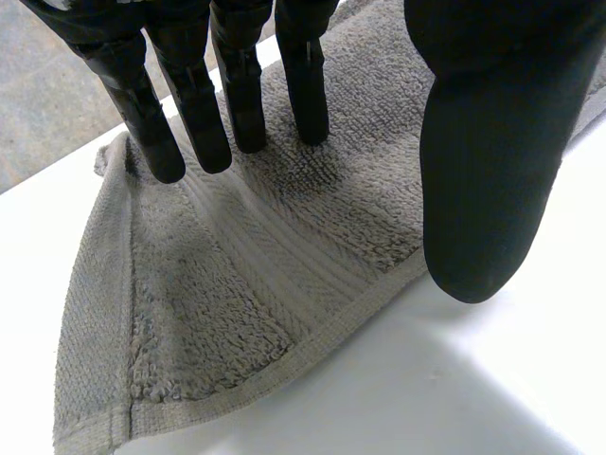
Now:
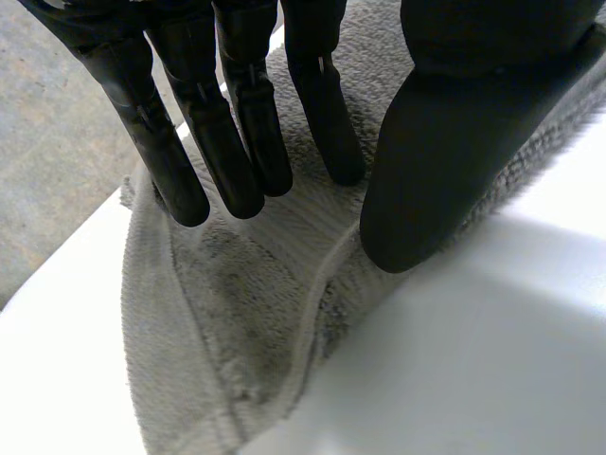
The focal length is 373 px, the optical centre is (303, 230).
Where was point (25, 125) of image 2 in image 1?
[34, 46]
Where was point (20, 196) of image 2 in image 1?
[14, 113]
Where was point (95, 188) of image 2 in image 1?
[89, 123]
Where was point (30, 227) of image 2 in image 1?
[18, 144]
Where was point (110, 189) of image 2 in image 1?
[103, 128]
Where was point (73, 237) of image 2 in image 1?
[56, 164]
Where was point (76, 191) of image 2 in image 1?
[70, 121]
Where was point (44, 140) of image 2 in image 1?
[49, 66]
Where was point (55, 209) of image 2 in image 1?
[45, 134]
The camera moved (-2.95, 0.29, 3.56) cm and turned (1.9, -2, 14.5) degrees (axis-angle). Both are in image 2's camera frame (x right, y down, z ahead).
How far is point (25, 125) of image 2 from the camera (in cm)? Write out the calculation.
Same point in image 1: (34, 46)
Lens distortion: small
Without the rotation = (34, 46) rotated by (-1.9, 2, -14.5) degrees = (22, 134)
Parallax in y = 134 − 125 = 9 px, too small to triangulate
Estimated depth ≈ 52.3 cm
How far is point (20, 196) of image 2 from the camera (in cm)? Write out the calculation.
Same point in image 1: (14, 113)
Lens distortion: small
Without the rotation = (14, 113) rotated by (-1.9, 2, -14.5) degrees = (18, 201)
Parallax in y = 201 − 196 = 5 px, too small to triangulate
Estimated depth ≈ 53.8 cm
